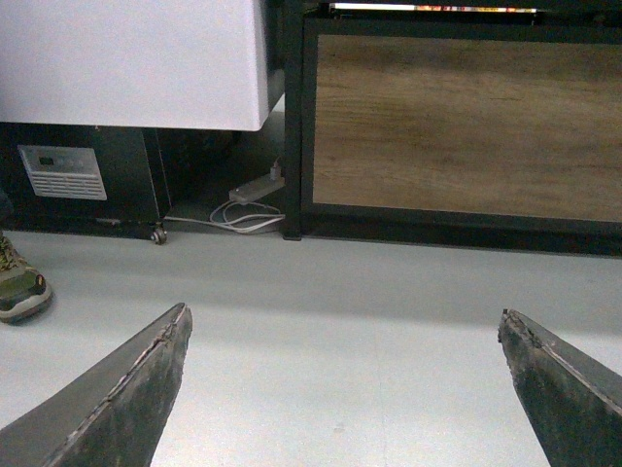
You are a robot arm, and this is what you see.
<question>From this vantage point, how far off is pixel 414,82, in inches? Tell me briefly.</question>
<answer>The depth of pixel 414,82 is 32.7 in.</answer>
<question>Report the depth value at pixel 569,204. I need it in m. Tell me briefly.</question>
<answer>Pixel 569,204 is at a depth of 0.946 m.</answer>
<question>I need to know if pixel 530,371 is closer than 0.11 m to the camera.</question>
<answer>Yes</answer>
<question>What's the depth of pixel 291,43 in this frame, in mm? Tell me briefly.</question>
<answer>Pixel 291,43 is at a depth of 810 mm.</answer>
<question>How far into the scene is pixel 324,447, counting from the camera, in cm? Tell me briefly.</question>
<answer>Looking through the camera, pixel 324,447 is about 61.8 cm away.</answer>
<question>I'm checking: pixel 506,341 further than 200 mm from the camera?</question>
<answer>No</answer>
